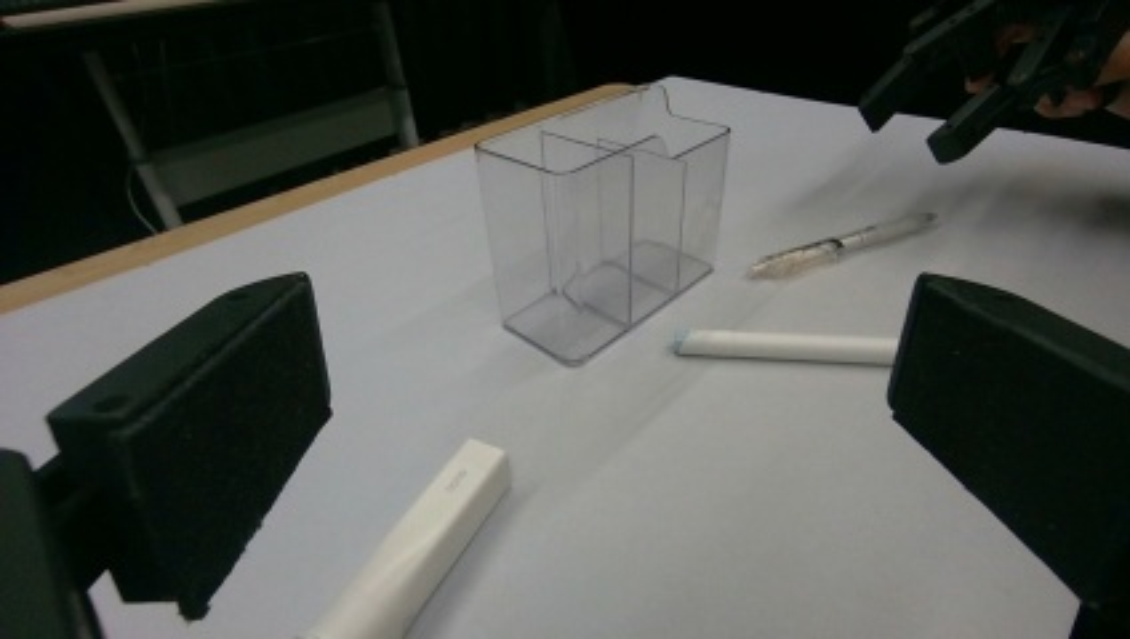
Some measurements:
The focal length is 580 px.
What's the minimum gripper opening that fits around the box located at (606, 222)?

13.3 centimeters or so.

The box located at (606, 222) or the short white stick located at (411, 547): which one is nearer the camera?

That would be the short white stick.

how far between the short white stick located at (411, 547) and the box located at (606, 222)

I get 15.3 centimeters.

